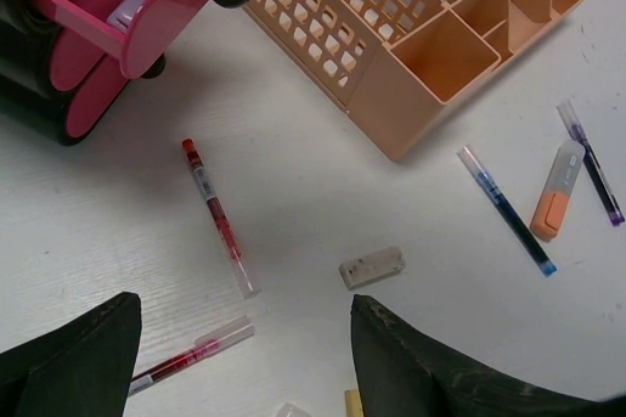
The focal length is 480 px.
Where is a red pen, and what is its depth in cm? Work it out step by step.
Pixel: (249, 288)
Endpoints: (184, 141), (252, 295)
Size in the image = √((252 - 184)² + (295 - 141)²) = 168 px
Physical size ≈ 14.2 cm
Distance = focal length × physical size / size in the image = 480 × 14.2 / 168 = 40.6 cm
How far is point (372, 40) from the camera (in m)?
0.375
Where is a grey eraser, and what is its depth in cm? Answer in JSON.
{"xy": [376, 265], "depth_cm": 39.4}
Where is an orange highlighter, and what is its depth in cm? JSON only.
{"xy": [554, 198], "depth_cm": 44.5}
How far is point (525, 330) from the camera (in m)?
0.410
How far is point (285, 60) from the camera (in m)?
0.458
